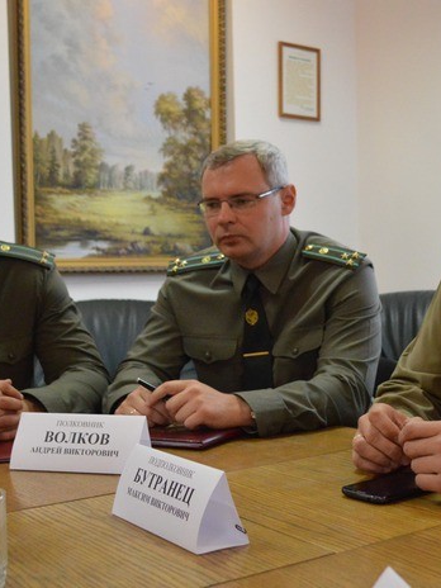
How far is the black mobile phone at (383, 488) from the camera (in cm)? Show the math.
Edges: (344, 496), (415, 474)
Real size across the line of sight: about 12.3 cm
Size in pixels = sqrt((415 - 344)^2 + (496 - 474)^2) = 74 px
Focal length: about 790 px
Depth = focal length * real size / size in pixels = 790 * 12.3 / 74 = 131.3 cm
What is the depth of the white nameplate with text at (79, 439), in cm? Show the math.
Edges: (13, 439), (150, 446)
Real size across the line of sight: about 26.9 cm
Size in pixels = sqrt((150 - 13)^2 + (446 - 439)^2) = 137 px
Depth = focal length * real size / size in pixels = 790 * 26.9 / 137 = 155.1 cm
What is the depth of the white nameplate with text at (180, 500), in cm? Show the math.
Edges: (114, 495), (249, 540)
Real size across the line of sight: about 20.3 cm
Size in pixels = sqrt((249 - 114)^2 + (540 - 495)^2) = 142 px
Depth = focal length * real size / size in pixels = 790 * 20.3 / 142 = 112.9 cm
